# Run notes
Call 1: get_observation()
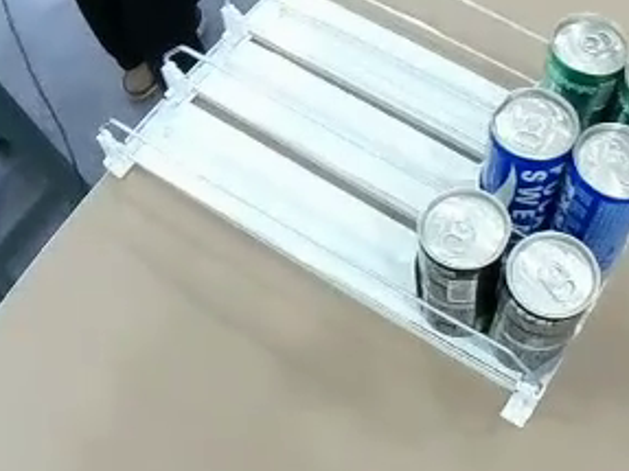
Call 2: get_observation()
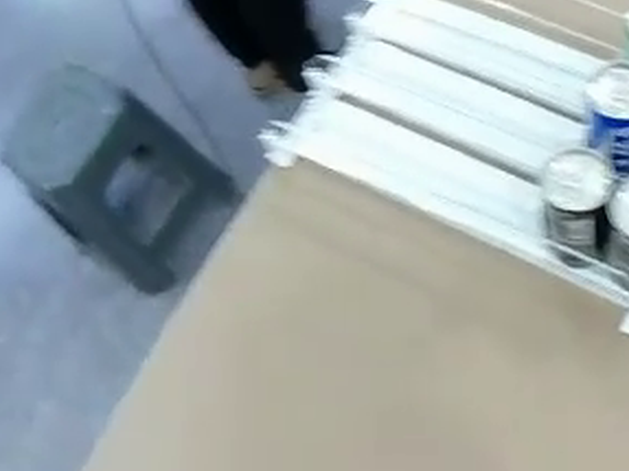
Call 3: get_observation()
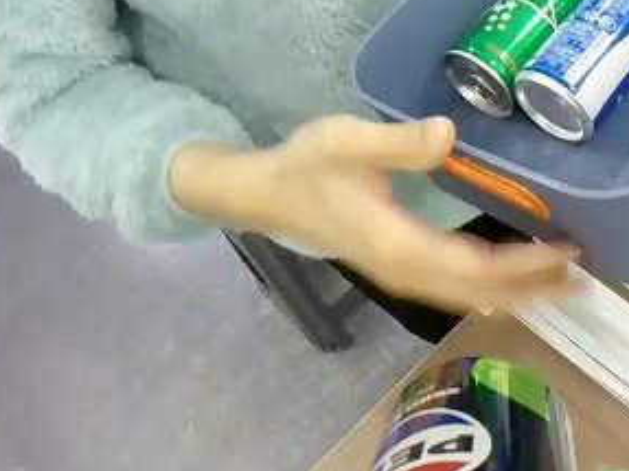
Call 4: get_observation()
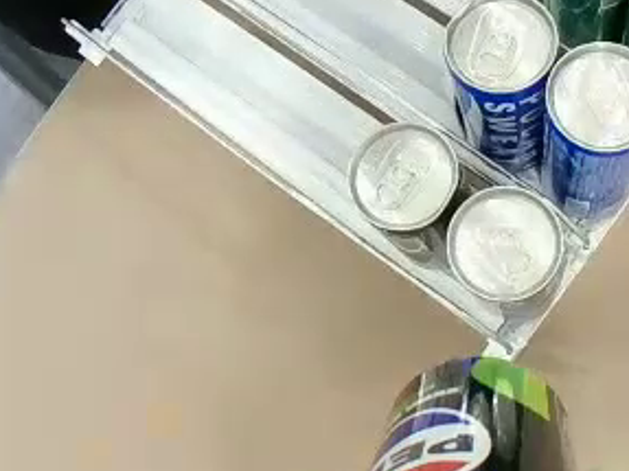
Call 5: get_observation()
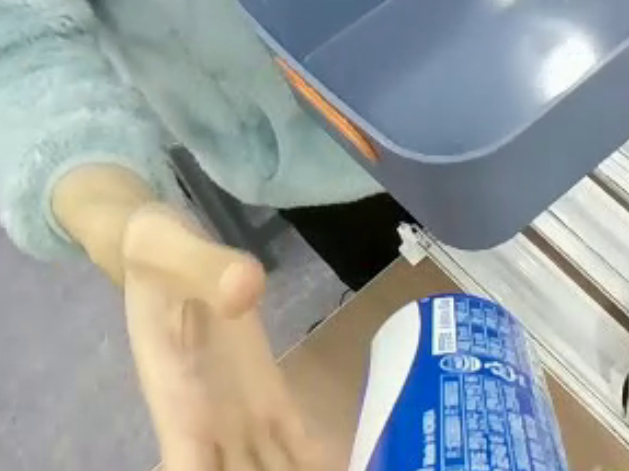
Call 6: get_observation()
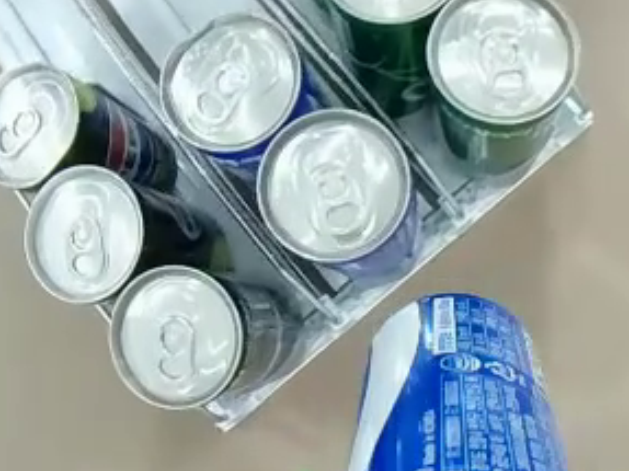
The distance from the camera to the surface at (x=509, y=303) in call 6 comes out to 0.385 m.
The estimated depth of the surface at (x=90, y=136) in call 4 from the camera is 0.554 m.
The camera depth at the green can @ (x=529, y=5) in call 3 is 0.422 m.
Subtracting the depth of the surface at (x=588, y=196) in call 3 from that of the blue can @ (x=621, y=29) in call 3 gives 0.070 m.
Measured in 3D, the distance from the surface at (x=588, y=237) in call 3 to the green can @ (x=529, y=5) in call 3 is 0.153 m.
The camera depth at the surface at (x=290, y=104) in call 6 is 0.269 m.
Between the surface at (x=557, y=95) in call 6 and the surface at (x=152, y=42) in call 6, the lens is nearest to the surface at (x=557, y=95) in call 6.
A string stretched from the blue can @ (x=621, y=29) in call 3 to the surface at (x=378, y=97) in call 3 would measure 0.137 m.
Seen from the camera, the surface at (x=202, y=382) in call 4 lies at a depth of 0.496 m.
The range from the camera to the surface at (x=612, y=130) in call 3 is 0.405 m.
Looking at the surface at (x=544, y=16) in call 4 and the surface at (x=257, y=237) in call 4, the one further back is the surface at (x=257, y=237) in call 4.
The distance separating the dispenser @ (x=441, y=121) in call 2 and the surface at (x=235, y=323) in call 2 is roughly 0.262 m.
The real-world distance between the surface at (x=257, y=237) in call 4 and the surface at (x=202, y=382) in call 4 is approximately 0.098 m.
